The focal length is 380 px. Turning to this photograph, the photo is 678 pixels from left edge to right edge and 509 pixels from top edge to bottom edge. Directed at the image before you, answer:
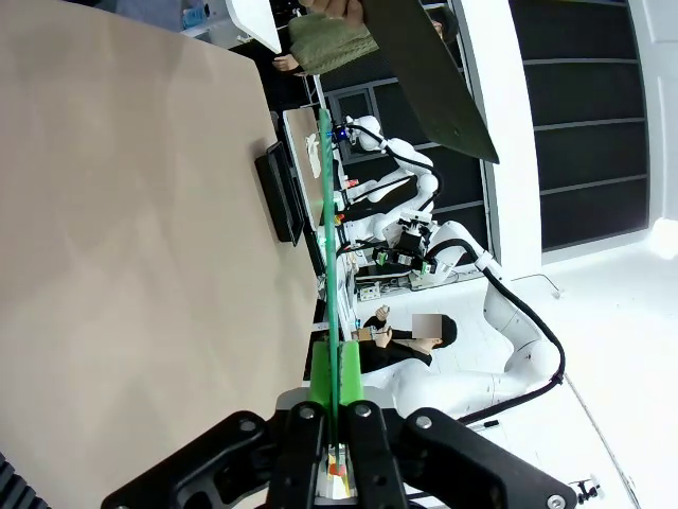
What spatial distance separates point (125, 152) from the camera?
27.8cm

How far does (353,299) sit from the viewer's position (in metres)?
2.700

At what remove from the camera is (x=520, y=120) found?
4062 mm

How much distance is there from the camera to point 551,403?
285.5 centimetres

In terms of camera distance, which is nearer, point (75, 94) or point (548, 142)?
point (75, 94)

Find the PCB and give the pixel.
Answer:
[329, 245]

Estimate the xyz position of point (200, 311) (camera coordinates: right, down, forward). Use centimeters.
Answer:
(-13.8, 5.1, 36.7)

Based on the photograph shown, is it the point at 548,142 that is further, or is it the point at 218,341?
the point at 548,142

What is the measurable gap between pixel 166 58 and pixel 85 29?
15.2 cm

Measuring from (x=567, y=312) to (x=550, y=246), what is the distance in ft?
4.386

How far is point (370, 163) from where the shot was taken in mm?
4646

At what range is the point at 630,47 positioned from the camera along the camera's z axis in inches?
141.41

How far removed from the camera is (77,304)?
0.200 metres

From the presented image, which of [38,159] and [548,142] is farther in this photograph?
[548,142]

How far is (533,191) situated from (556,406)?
2745mm

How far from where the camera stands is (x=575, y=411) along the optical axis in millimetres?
2658

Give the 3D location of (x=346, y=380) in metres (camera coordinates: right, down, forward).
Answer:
(0.003, 0.040, 0.125)

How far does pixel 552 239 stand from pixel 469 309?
1714 millimetres
